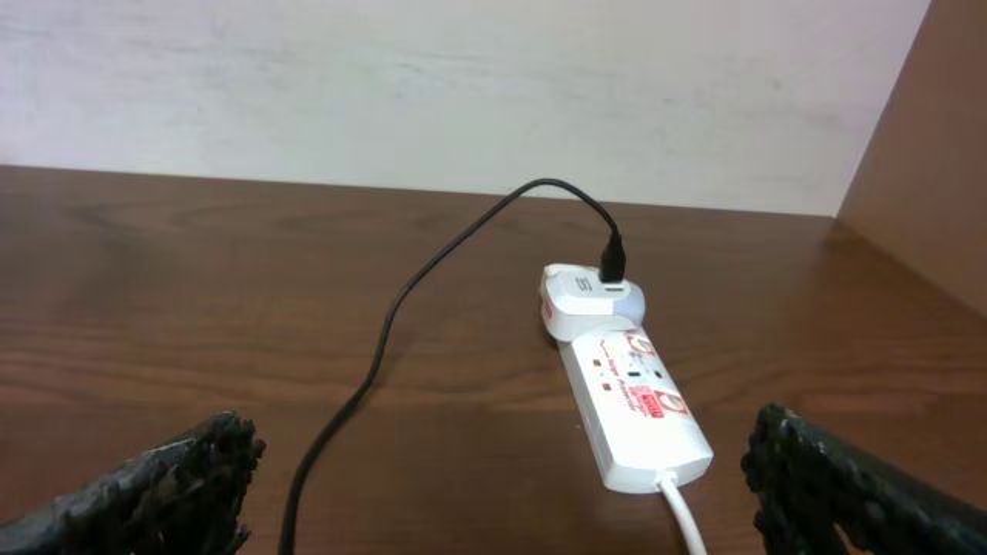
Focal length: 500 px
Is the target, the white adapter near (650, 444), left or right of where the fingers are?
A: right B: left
A
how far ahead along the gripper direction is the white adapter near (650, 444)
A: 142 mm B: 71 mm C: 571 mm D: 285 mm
A
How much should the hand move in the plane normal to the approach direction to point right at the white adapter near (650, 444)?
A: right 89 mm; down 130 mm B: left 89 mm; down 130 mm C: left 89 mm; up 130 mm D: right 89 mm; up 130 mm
A
